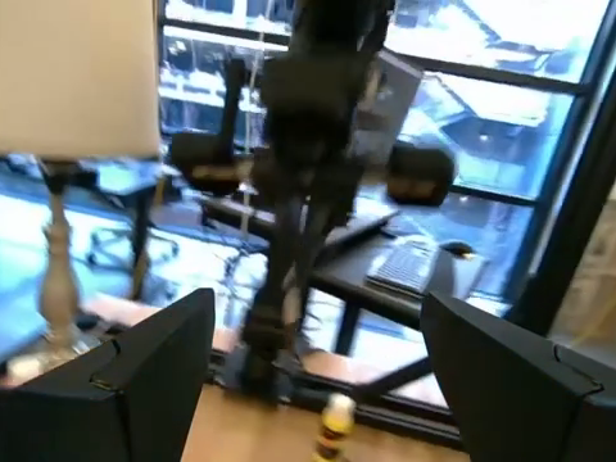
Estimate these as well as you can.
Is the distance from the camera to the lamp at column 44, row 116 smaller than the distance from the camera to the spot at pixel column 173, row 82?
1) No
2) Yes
2
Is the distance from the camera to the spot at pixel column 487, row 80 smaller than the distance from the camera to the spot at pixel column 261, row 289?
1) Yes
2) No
2
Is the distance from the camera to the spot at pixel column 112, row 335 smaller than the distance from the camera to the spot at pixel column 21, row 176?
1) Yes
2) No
1
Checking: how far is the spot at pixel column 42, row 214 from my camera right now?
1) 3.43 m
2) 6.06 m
1
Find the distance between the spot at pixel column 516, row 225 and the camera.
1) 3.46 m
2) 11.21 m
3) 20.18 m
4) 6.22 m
1
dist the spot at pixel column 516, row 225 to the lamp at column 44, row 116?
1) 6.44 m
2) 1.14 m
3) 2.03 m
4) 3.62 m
4
